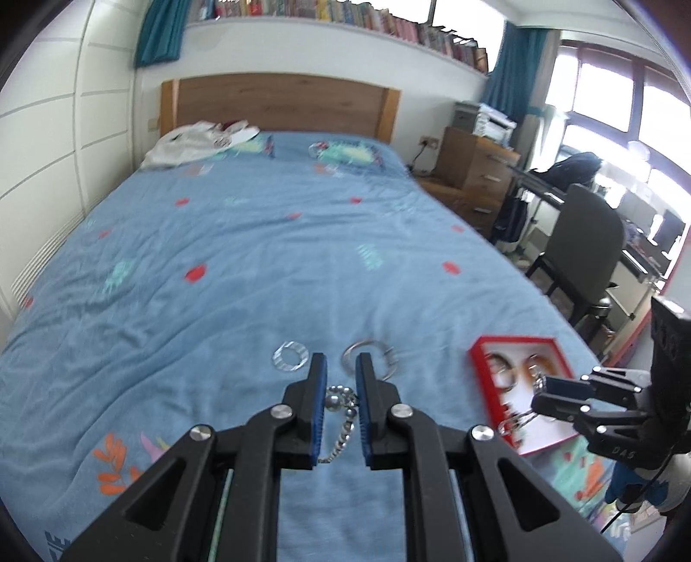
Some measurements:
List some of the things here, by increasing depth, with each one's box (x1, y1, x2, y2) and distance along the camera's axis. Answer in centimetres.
red and white box: [469, 335, 577, 455]; 28.2 cm
white cloth: [140, 121, 260, 169]; 101.1 cm
wooden headboard: [160, 73, 400, 143]; 127.3 cm
white printer: [451, 101, 517, 147]; 137.3 cm
black bag: [490, 197, 528, 244]; 152.7 cm
wooden drawer cabinet: [418, 127, 520, 238]; 155.7 cm

